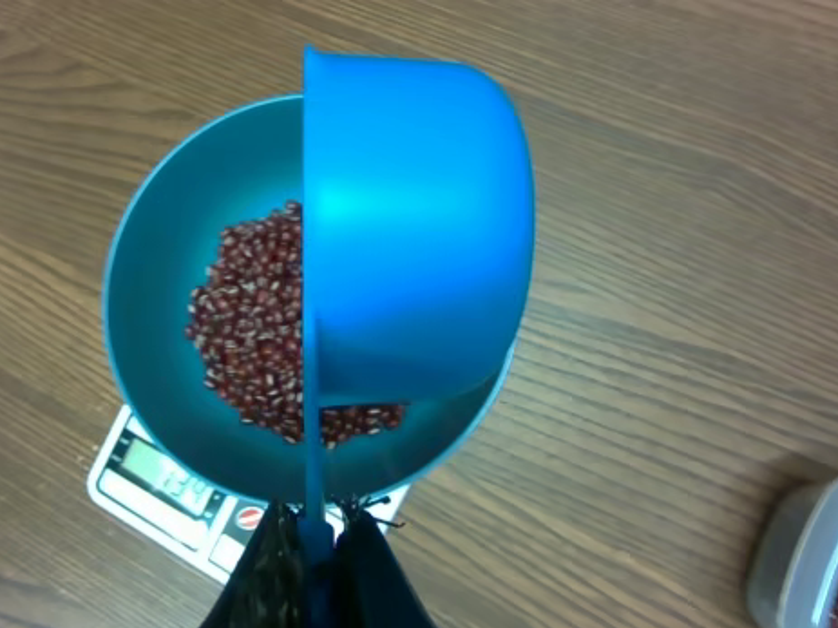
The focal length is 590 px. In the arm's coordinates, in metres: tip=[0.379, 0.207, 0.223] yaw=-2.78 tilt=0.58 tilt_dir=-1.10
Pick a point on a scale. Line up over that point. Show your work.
Scale: at (201, 522)
Going straight down, the gripper lands at: (363, 460)
Offset right in the picture ≈ -0.086 m
Offset up in the picture ≈ -0.037 m
Picture right, in the arm's axes = (cos(yaw), sin(yaw)) = (cos(-2.78), sin(-2.78)) = (-0.935, -0.354)
Picture up, in the arm's axes = (-sin(yaw), cos(yaw)) = (0.354, -0.935)
Move = offset right × picture right + offset up × picture up = -0.086 × (-0.935, -0.354) + (-0.037) × (0.354, -0.935) = (0.067, 0.065) m
Target = tip + move = (0.379, 0.207) + (0.067, 0.065) = (0.446, 0.272) m
Distance to move = √(0.067² + 0.065²) = 0.093 m
Lined up to begin with (within 0.02 m)? 0.093 ≥ 0.02, so no
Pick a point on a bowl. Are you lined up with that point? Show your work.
Bowl: at (820, 516)
Going straight down, the gripper lands at: (363, 460)
Offset right in the picture ≈ 0.185 m
Offset up in the picture ≈ -0.020 m
Picture right, in the arm's axes = (cos(yaw), sin(yaw)) = (cos(-2.78), sin(-2.78)) = (-0.935, -0.354)
Picture up, in the arm's axes = (-sin(yaw), cos(yaw)) = (0.354, -0.935)
Move = offset right × picture right + offset up × picture up = 0.185 × (-0.935, -0.354) + (-0.020) × (0.354, -0.935) = (-0.180, -0.047) m
Target = tip + move = (0.379, 0.207) + (-0.180, -0.047) = (0.199, 0.160) m
Distance to move = √((-0.180)² + (-0.047)²) = 0.186 m
Lined up (within 0.02 m)? 0.186 ≥ 0.02, so no
